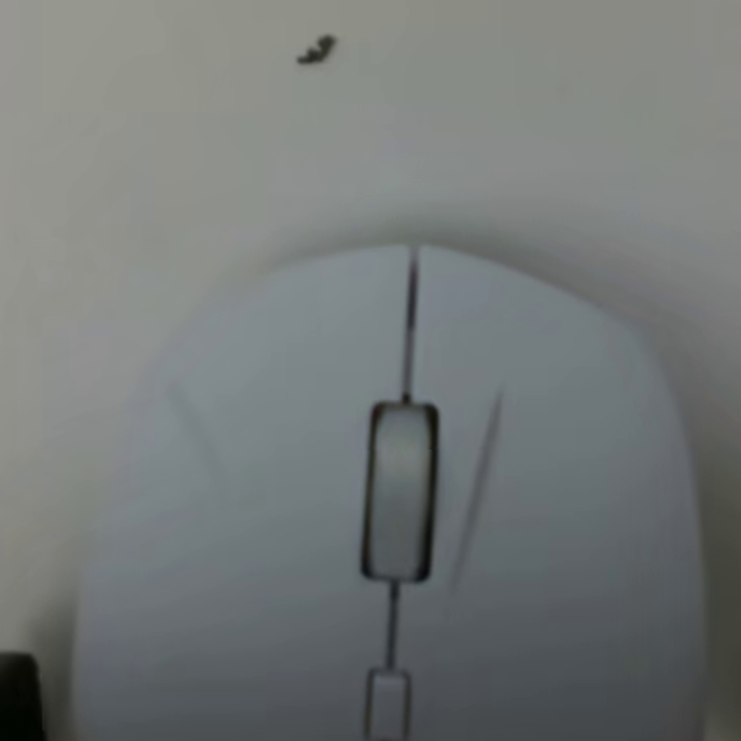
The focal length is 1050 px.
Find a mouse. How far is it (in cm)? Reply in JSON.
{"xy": [392, 587], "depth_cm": 9.4}
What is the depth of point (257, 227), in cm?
11.4
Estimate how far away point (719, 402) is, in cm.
11.6
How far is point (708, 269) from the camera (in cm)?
11.4
